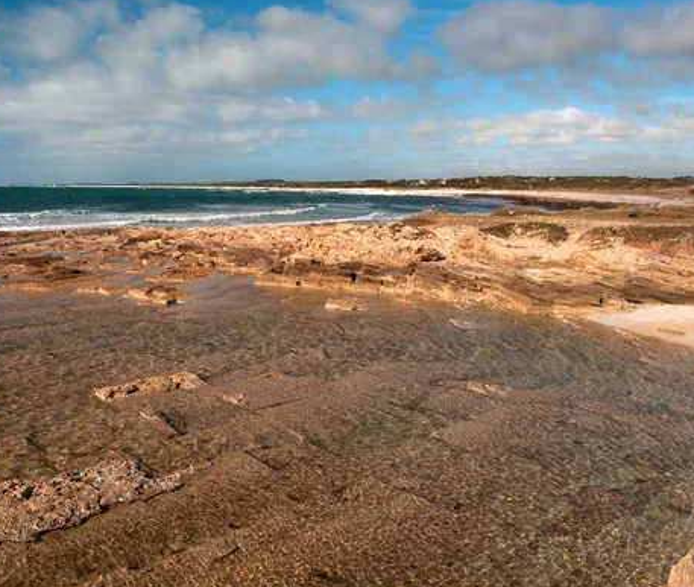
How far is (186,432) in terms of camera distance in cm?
842

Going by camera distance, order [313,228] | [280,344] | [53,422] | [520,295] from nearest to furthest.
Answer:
[53,422] < [280,344] < [520,295] < [313,228]

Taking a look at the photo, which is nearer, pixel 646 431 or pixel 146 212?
pixel 646 431

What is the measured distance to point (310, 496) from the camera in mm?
6873

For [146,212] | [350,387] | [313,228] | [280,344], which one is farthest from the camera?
[146,212]

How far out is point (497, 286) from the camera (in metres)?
19.4

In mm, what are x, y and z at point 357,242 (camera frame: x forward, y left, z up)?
(30443, -525, 2683)

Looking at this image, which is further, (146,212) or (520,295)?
(146,212)

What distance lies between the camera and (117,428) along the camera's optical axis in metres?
8.45

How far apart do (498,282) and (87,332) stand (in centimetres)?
1308

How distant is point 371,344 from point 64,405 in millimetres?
7082

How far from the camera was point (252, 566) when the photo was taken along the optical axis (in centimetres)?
555

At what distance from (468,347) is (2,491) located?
33.8ft

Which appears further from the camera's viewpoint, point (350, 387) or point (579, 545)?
point (350, 387)

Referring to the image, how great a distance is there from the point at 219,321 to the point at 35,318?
16.6ft

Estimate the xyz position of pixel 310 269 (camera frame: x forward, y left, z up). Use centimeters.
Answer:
(2128, 139, 87)

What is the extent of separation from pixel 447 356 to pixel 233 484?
23.6ft

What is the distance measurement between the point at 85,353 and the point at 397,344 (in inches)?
284

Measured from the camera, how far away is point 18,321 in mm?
14723

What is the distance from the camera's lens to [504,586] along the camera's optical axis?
556 cm

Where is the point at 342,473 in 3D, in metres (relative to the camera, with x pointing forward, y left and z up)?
(7.48, 0.07, -2.41)

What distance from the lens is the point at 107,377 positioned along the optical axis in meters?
10.7

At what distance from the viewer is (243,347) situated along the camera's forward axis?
13086 mm
